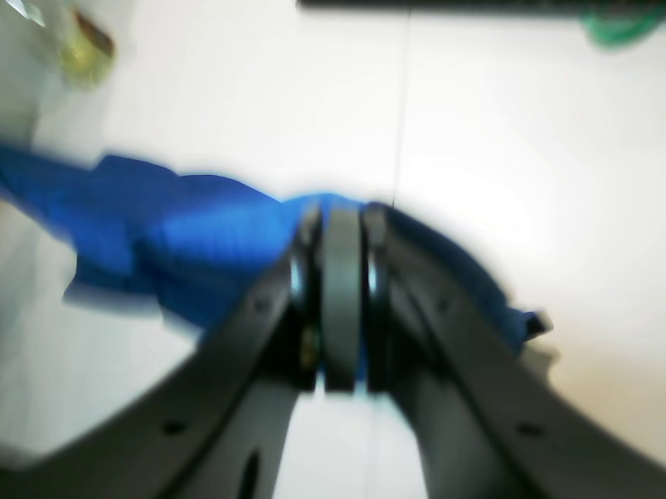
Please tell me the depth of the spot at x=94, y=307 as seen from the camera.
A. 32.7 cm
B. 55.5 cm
B.
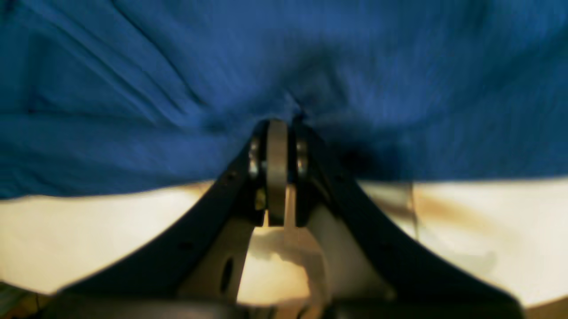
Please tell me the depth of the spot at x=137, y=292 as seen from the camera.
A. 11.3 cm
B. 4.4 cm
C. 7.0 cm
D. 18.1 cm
B.
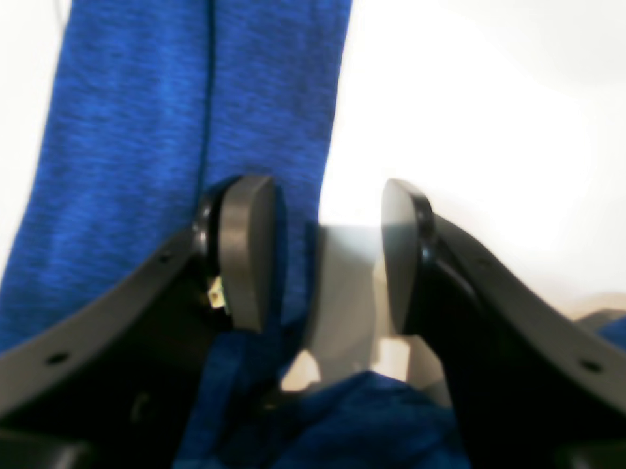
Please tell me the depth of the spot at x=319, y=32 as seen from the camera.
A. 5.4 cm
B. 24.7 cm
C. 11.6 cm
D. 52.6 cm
C.
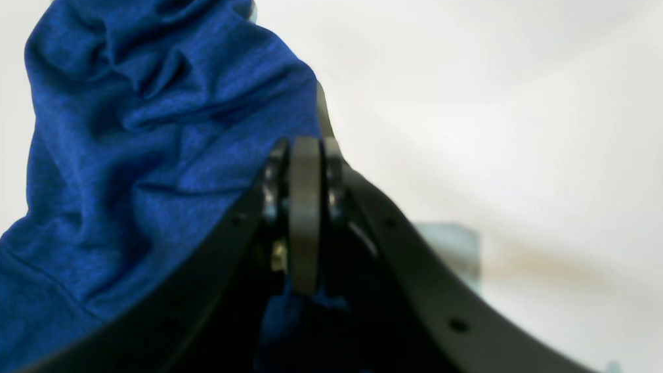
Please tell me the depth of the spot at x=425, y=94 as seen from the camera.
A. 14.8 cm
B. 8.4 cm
A.
